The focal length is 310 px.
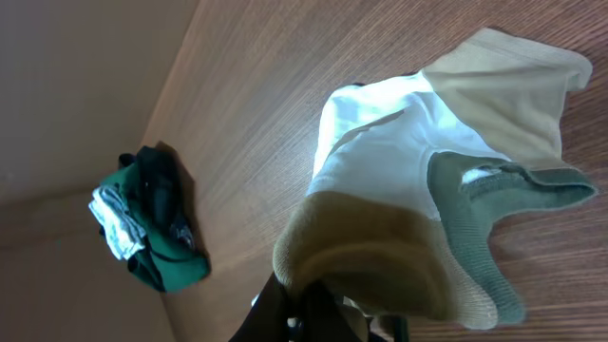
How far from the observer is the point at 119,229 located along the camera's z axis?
0.585 metres

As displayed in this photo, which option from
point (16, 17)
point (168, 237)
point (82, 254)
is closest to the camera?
point (16, 17)

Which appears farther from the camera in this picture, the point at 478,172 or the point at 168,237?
the point at 168,237

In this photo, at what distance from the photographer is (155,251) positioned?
599mm

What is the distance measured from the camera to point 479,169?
0.687ft

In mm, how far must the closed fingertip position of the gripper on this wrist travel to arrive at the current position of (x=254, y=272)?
428

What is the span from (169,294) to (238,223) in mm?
491

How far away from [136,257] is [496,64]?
670mm

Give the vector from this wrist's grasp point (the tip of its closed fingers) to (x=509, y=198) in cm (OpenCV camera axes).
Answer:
(14.4, -1.6, 11.5)

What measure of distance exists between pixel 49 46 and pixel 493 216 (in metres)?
0.572

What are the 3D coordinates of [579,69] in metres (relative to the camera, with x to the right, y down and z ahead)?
(0.168, -0.060, 0.184)

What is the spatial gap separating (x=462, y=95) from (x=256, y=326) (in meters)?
0.212

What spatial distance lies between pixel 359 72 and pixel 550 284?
224mm

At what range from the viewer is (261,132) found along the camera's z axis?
41.6 centimetres

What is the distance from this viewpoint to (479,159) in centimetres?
20.8

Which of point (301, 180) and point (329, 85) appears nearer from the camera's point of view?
point (329, 85)

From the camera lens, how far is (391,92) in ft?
0.864

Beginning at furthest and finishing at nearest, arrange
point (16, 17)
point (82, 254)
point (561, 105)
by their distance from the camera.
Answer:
point (82, 254), point (16, 17), point (561, 105)

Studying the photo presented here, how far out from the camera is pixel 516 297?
0.230 meters

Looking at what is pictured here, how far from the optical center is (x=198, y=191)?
0.591 m

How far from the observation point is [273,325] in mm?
61

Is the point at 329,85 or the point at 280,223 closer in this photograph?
the point at 329,85

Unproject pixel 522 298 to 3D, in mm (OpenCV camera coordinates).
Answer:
(165, 96, 227)

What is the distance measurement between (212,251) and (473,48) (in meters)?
0.535

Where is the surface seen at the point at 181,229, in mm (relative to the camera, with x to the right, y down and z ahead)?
(-237, 118, 613)

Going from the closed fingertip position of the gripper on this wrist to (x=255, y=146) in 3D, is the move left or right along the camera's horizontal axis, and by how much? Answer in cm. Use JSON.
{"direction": "left", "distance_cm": 6.4}

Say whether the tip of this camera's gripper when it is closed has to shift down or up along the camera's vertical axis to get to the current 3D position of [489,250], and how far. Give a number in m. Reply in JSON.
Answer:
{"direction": "down", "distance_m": 0.027}
